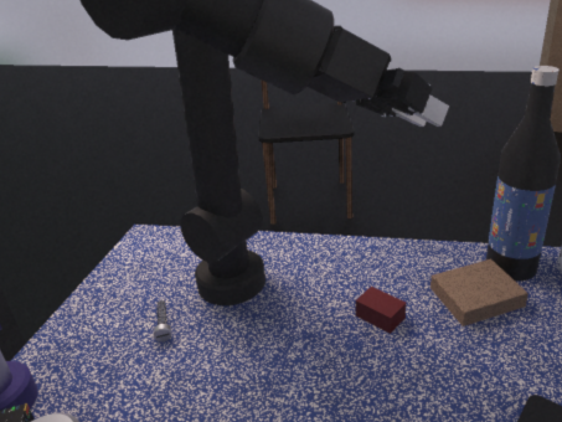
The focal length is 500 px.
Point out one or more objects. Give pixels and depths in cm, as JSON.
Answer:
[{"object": "bolt", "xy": [161, 329], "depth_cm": 66.1}, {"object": "block", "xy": [380, 309], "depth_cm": 64.0}]

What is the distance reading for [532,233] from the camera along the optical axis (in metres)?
0.657

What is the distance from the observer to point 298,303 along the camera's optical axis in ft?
2.324

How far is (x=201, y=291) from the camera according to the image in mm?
723

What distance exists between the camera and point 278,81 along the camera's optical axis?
38.0 centimetres

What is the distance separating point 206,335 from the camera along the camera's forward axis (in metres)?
0.674

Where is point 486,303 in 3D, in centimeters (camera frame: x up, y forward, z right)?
(-12.1, 63.2, 27.0)

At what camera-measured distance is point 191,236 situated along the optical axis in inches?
27.15

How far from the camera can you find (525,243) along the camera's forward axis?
2.183 feet

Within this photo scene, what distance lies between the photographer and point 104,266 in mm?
832

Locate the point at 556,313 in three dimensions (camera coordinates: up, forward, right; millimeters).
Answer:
(-137, 636, 369)
